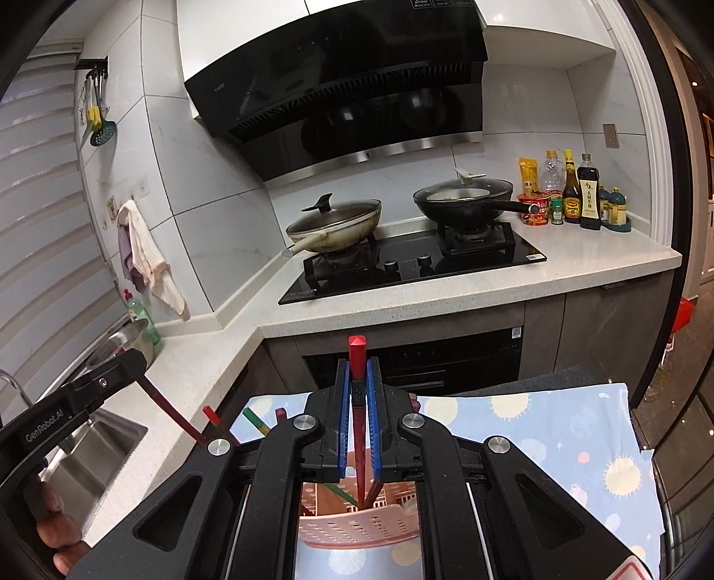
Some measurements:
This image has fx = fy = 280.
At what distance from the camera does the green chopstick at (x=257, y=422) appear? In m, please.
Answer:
roughly 0.216 m
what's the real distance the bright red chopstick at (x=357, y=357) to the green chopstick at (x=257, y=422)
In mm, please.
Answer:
roughly 161 mm
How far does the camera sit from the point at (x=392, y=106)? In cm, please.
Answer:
roughly 75.9 cm
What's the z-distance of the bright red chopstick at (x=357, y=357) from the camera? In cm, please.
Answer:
roughly 11.3 cm
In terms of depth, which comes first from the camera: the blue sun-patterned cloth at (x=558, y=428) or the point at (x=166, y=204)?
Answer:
the blue sun-patterned cloth at (x=558, y=428)
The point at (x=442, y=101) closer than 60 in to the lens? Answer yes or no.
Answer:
yes
